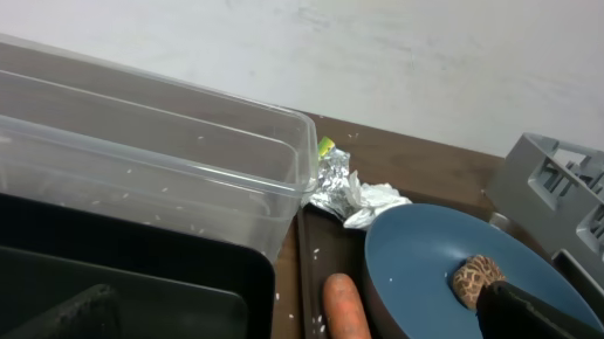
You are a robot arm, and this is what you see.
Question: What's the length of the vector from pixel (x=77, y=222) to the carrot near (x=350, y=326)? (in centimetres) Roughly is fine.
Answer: 20 cm

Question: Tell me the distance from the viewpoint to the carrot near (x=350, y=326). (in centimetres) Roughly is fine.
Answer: 27 cm

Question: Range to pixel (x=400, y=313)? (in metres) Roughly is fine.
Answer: 0.31 m

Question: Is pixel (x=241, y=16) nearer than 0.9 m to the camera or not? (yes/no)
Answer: yes

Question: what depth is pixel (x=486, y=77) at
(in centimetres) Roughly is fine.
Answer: 62 cm

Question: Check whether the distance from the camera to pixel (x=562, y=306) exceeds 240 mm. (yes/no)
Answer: yes

